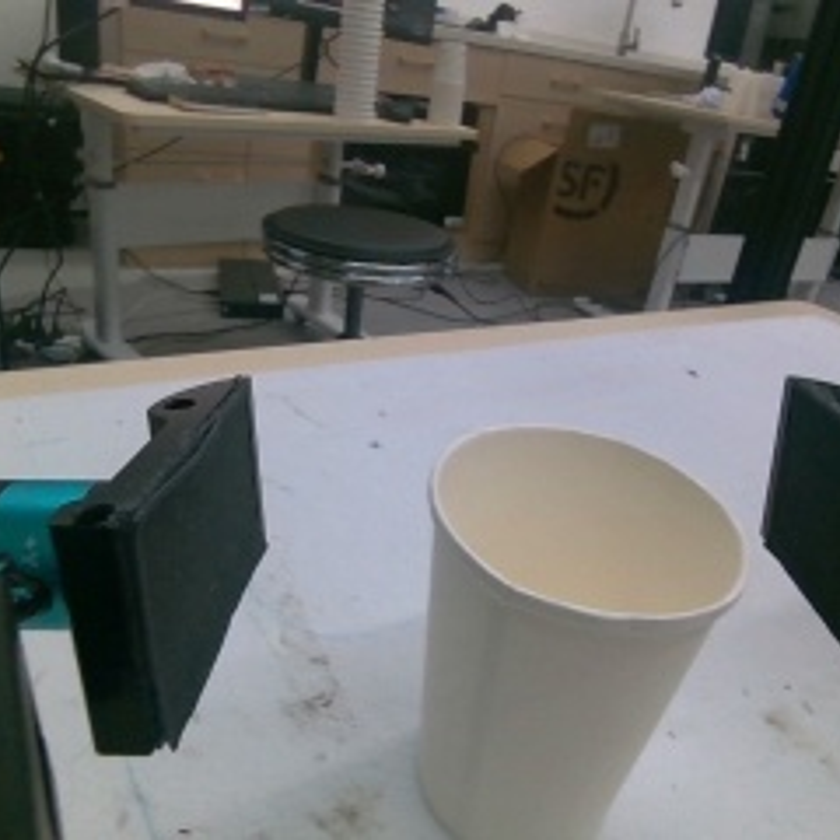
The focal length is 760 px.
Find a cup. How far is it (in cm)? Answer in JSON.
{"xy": [579, 638], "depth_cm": 14.4}
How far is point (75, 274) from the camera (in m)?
2.18
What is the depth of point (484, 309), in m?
2.60
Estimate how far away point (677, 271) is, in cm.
234.7
